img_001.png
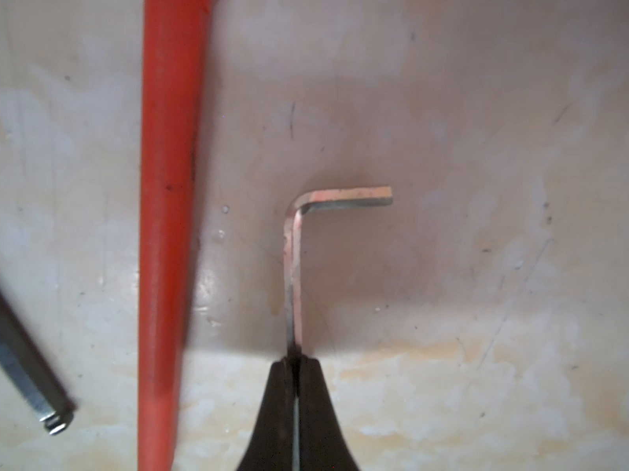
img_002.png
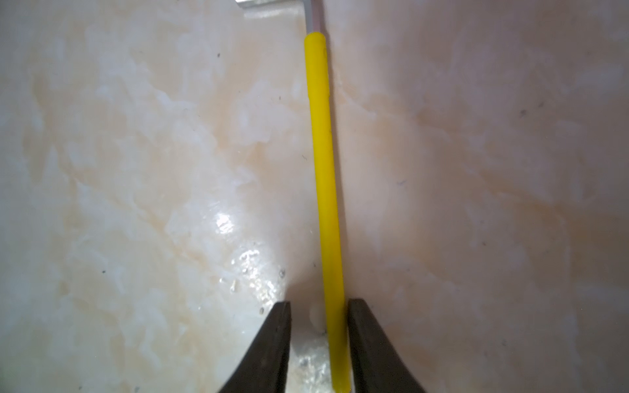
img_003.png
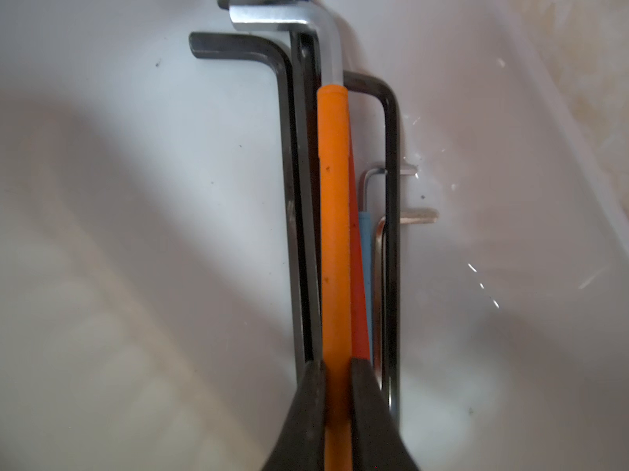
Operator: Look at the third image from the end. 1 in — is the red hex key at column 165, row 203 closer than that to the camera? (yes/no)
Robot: No
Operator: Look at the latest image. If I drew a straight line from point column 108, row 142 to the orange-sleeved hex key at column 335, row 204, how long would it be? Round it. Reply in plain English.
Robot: Going straight from point column 108, row 142 to the orange-sleeved hex key at column 335, row 204 covers 4 in.
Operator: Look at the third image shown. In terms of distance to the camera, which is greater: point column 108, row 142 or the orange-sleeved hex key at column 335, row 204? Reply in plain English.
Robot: Between the orange-sleeved hex key at column 335, row 204 and point column 108, row 142, the one that lies farther from the camera is point column 108, row 142.
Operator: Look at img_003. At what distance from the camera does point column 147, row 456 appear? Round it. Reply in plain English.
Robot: Point column 147, row 456 has a depth from the camera of 5 in.
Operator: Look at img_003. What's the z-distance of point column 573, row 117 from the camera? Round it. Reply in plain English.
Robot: Along the camera's viewing axis, point column 573, row 117 is 6 in out.
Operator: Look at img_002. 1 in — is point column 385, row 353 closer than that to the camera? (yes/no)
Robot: No
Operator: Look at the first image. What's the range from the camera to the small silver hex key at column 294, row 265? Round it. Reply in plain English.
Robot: In camera coordinates, the small silver hex key at column 294, row 265 has a depth of 4 in.
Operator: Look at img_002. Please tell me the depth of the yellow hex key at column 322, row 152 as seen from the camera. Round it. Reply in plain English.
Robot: The distance from the camera to the yellow hex key at column 322, row 152 is 4 in.
